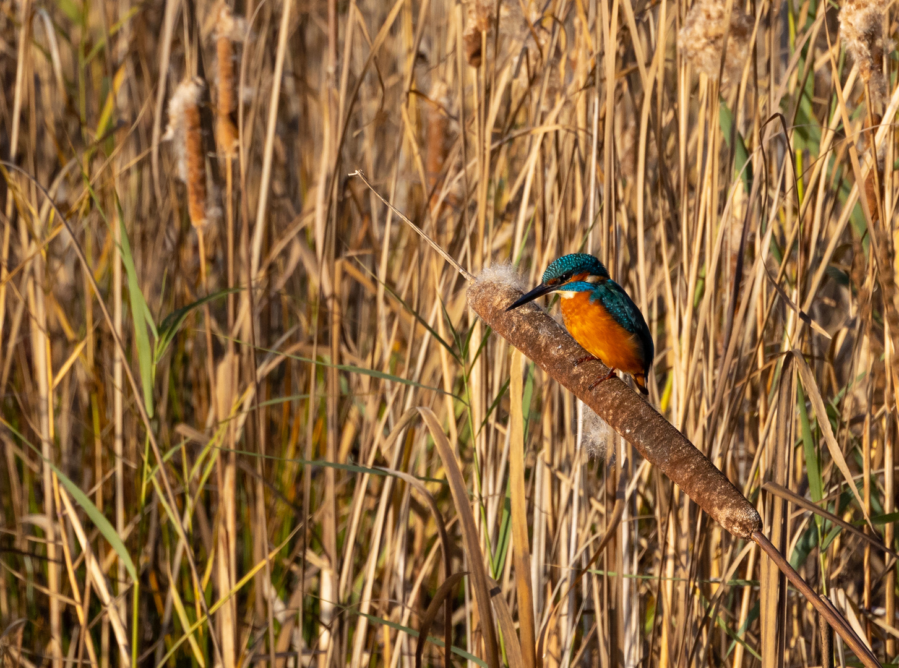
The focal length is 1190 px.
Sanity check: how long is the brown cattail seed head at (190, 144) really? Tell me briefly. Around 13.7 cm, longest side.
